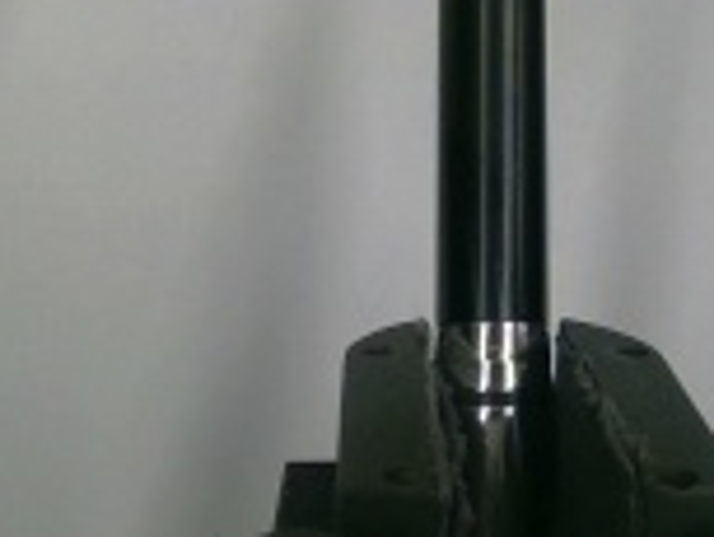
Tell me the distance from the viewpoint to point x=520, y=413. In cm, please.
About 9.0 centimetres.
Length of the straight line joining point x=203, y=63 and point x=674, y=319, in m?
About 0.106 metres.
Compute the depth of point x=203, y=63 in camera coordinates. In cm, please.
About 20.9 centimetres.
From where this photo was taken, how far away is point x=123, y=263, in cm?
About 19.2 centimetres.
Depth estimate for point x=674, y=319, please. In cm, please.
About 18.4 centimetres.
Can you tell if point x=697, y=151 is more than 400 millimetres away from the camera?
No.
